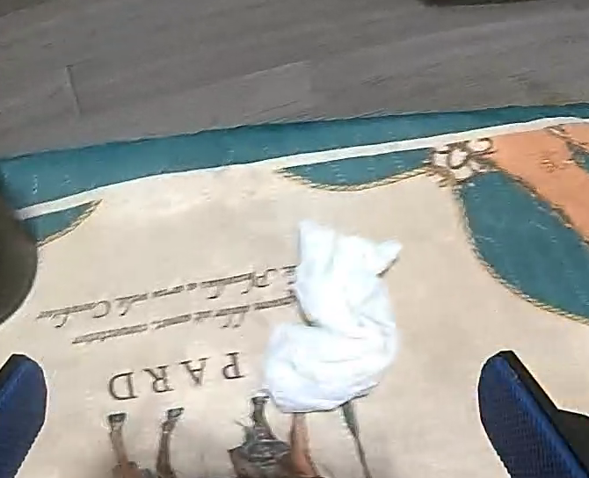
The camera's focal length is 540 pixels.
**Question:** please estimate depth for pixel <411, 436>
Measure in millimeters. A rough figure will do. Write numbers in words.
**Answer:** two hundred thirty-five millimetres

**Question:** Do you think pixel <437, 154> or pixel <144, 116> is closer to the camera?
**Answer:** pixel <437, 154>

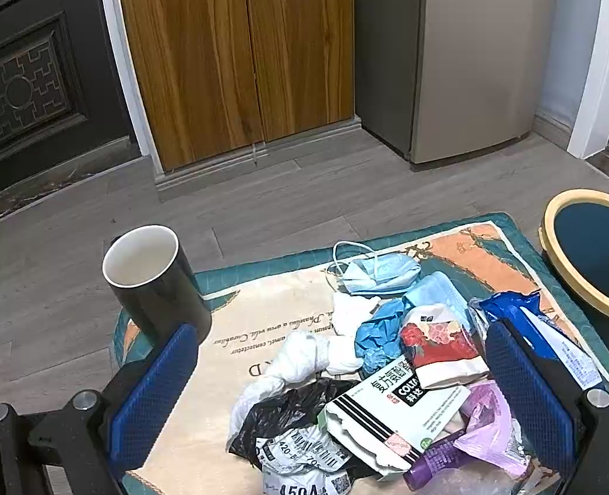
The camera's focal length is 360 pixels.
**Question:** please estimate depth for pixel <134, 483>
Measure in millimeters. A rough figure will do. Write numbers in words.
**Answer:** two hundred fifty-three millimetres

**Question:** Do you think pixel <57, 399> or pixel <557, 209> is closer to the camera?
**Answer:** pixel <557, 209>

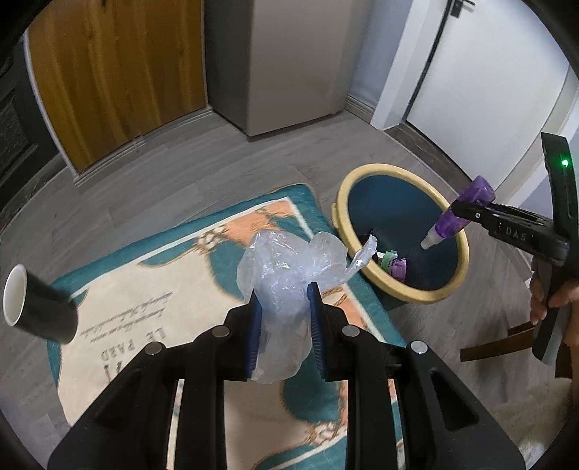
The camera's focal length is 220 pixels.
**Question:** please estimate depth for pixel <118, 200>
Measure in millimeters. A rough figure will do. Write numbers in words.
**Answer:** five hundred ninety millimetres

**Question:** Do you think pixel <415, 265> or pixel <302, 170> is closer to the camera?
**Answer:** pixel <415, 265>

